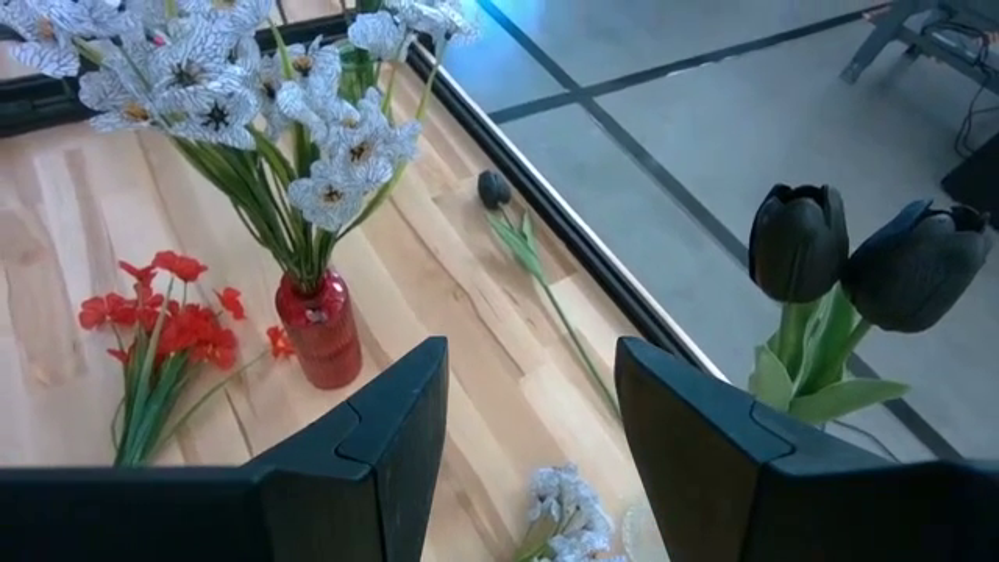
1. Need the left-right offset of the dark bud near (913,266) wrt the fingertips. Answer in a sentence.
Measured sideways from the fingers, the position of the dark bud near (913,266) is 13.3 centimeters to the right.
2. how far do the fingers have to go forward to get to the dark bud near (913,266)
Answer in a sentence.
Along the tool axis, the dark bud near (913,266) sits beyond the tool tip by 6.7 centimeters.
